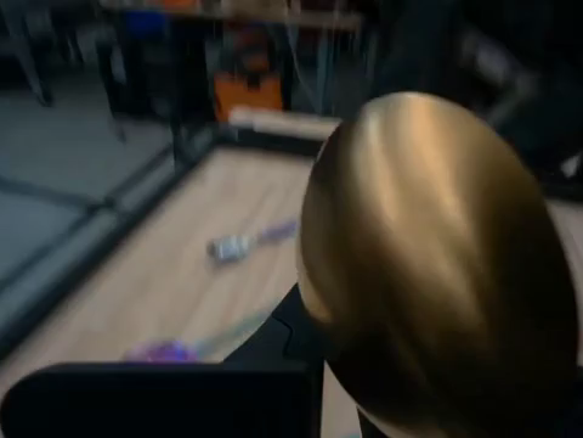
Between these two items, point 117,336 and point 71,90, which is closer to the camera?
point 117,336

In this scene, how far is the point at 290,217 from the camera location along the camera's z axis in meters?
0.553

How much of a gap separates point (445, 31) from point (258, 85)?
8.456 ft

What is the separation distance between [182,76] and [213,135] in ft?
7.321

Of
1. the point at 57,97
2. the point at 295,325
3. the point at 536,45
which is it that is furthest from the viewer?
the point at 57,97

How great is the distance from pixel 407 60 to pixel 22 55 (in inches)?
149.46

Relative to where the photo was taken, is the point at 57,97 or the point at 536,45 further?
the point at 57,97

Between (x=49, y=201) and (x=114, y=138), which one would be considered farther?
(x=114, y=138)

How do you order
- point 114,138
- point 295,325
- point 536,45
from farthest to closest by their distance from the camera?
point 114,138 → point 536,45 → point 295,325

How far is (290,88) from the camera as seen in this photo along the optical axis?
2907 millimetres

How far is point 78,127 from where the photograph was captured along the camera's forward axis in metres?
2.847

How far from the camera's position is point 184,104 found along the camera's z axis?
2.802m

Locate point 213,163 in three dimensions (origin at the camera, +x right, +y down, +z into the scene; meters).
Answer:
(-0.132, -0.094, 0.674)

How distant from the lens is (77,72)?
3802mm

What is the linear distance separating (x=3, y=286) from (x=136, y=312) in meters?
1.545

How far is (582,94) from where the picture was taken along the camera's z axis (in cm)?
13.7

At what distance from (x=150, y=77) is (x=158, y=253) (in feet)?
8.614

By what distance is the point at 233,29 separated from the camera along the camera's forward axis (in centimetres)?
285.5

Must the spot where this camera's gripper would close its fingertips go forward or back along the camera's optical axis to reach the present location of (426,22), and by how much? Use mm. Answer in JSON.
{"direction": "forward", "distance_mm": 48}

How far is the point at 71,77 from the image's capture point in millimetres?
3679

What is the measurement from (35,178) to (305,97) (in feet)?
6.248

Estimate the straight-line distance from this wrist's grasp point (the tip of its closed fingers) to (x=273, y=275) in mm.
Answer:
354

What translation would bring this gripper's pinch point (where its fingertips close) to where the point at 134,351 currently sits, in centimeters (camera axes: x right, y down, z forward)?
(-16.0, 10.3, 26.1)

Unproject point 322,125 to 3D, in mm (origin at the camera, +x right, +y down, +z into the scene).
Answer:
(64, -189, 803)

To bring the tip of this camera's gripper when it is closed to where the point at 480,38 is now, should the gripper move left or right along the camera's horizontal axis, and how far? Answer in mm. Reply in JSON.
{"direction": "right", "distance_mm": 66}

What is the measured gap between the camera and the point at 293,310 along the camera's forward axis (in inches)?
3.09

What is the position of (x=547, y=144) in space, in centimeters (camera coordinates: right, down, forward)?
(9.6, -2.8, 14.3)
